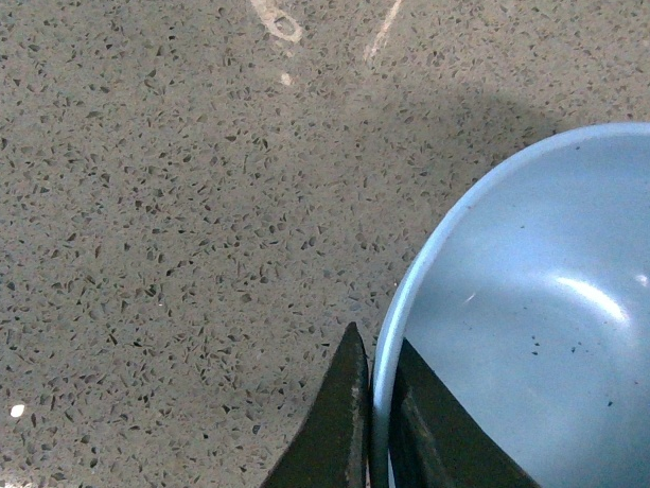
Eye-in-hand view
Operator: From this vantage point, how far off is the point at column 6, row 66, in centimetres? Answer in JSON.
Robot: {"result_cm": 14.1}
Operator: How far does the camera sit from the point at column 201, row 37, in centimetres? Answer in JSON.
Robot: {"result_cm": 15.1}
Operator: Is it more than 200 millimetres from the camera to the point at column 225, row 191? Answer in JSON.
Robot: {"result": false}
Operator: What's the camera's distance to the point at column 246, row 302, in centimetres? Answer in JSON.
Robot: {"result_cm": 13.4}
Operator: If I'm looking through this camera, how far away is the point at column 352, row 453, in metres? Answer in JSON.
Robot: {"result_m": 0.062}
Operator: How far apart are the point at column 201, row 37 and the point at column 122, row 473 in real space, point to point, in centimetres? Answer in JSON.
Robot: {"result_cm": 14.3}
